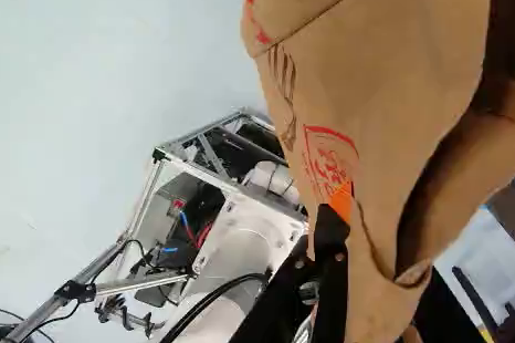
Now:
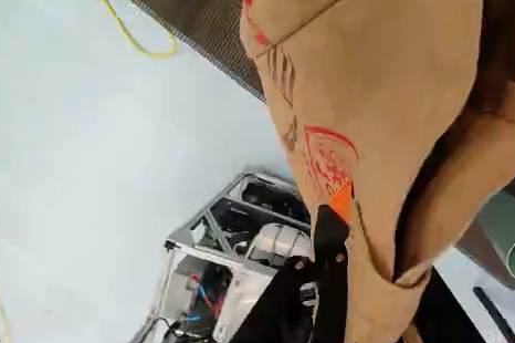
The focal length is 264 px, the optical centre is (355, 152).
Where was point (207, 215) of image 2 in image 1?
[200, 138]
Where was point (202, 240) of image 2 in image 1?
[195, 159]
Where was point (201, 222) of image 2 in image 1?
[194, 144]
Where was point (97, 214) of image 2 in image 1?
[69, 139]
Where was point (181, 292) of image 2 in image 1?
[161, 217]
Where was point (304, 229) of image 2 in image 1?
hidden
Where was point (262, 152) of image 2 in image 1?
[262, 95]
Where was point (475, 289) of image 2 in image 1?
[454, 269]
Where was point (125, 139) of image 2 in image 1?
[111, 59]
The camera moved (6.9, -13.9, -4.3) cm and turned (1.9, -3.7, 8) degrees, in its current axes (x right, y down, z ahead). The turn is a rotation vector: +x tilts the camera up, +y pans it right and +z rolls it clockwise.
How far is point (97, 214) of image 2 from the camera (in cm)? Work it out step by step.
Match in image 1: (69, 139)
Lens distortion: too large to triangulate
Depth ≈ 120.5 cm
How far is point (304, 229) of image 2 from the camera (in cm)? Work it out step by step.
Match in image 1: hidden, so can't triangulate
Depth ≈ 80.3 cm
